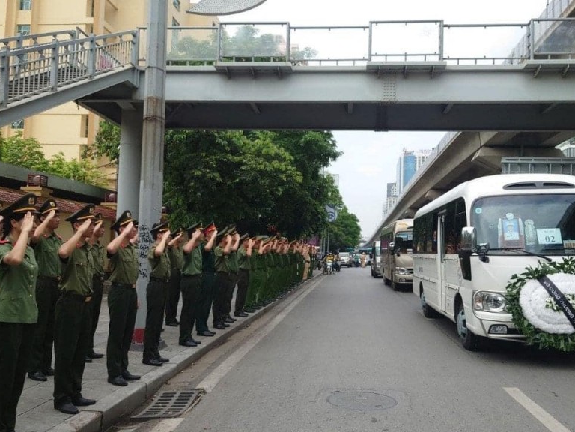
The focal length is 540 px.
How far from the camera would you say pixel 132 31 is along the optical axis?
43.8ft

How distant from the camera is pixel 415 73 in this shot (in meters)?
13.9

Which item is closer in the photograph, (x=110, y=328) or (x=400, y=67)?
(x=110, y=328)

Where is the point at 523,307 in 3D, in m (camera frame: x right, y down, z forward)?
(3.03, 1.18, 6.75)

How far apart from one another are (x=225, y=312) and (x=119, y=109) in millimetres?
8521

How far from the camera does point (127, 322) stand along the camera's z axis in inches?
230

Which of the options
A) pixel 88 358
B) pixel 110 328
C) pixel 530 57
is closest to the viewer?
pixel 110 328

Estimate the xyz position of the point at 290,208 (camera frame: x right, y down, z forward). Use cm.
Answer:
(16, -31, 2363)

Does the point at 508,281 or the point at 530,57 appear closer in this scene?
the point at 508,281

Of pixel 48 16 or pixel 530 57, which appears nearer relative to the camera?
pixel 530 57

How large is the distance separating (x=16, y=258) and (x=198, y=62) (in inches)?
467

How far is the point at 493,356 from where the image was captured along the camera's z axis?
769 cm

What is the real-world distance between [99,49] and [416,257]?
30.2ft

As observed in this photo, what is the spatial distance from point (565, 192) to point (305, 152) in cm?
1722

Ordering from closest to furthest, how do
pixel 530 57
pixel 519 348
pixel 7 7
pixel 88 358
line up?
pixel 88 358 → pixel 519 348 → pixel 530 57 → pixel 7 7

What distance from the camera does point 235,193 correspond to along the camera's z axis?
1821cm

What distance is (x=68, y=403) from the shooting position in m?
4.91

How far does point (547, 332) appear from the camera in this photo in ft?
21.9

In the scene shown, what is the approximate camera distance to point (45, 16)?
4227cm

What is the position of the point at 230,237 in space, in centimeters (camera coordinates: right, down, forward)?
(-105, 39, 999)

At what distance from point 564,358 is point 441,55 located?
337 inches

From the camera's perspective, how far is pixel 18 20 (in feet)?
137

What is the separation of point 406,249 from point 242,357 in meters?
13.4
